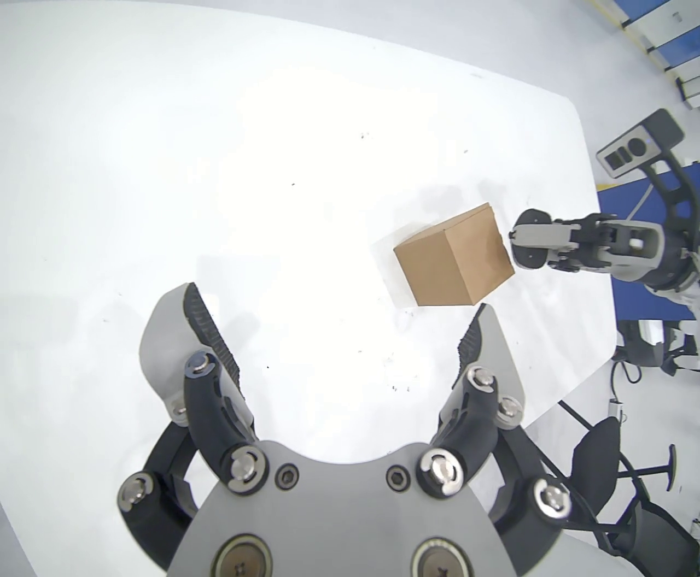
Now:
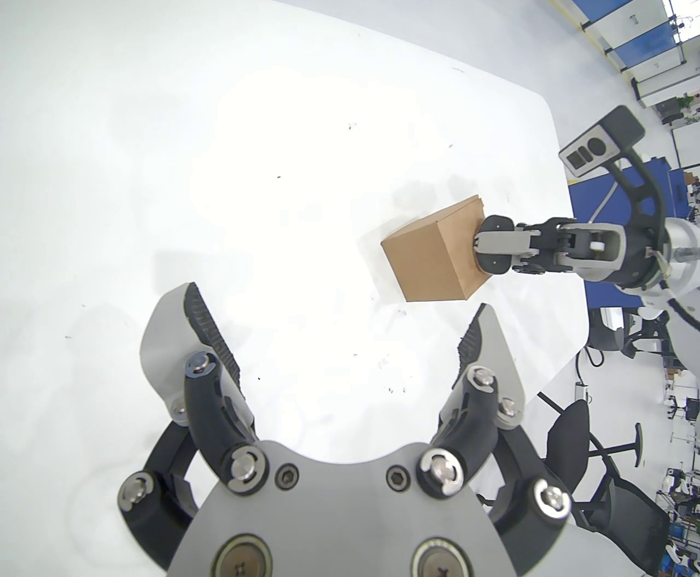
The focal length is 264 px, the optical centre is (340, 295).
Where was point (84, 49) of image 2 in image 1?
[121, 71]
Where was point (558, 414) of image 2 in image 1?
[586, 430]
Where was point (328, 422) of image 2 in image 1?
[333, 417]
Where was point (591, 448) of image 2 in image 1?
[621, 468]
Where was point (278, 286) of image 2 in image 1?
[289, 286]
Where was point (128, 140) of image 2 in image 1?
[159, 153]
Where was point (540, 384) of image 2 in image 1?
[561, 394]
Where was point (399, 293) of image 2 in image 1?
[411, 297]
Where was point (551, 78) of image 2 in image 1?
[588, 78]
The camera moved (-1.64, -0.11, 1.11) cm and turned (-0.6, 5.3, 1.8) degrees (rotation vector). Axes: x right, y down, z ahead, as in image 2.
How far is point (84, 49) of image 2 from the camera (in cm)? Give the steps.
Same point in image 1: (121, 71)
Lens distortion: too large to triangulate
Depth ≈ 16.3 cm
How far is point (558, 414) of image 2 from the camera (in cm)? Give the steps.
Same point in image 1: (586, 430)
Lens distortion: too large to triangulate
Depth ≈ 197.1 cm
